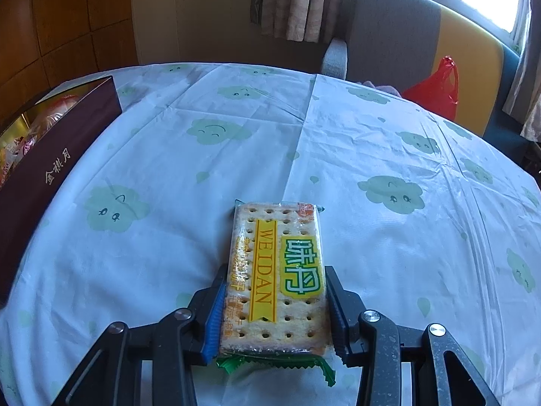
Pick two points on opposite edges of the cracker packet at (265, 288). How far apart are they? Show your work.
Physical size ≈ 4.5 cm
Opposite edges: (227, 284), (326, 295)
Size in pixels = √((326 − 227)² + (295 − 284)²) = 100 px
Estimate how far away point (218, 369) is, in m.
0.09
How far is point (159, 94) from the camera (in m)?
0.26
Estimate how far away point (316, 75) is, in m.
0.34
